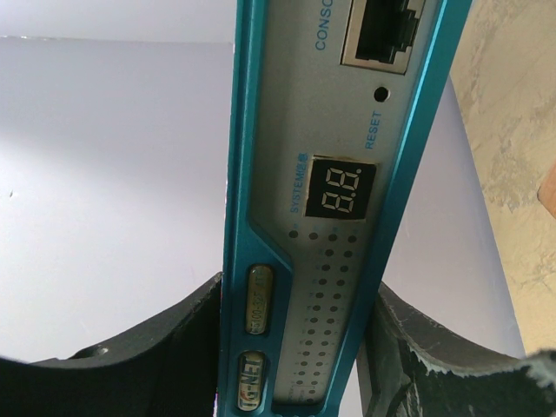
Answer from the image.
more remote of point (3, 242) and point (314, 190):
point (3, 242)
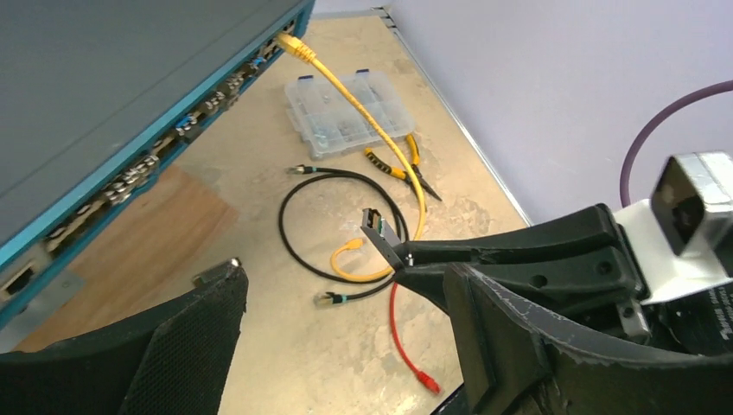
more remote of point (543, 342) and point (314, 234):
point (314, 234)
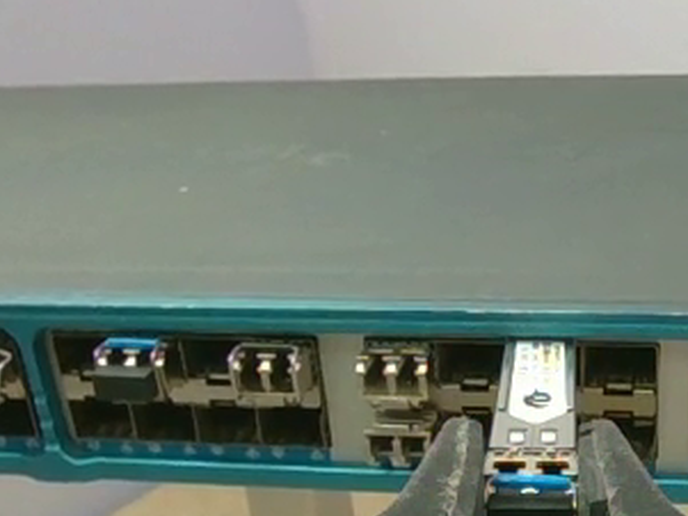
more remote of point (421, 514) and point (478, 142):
point (478, 142)
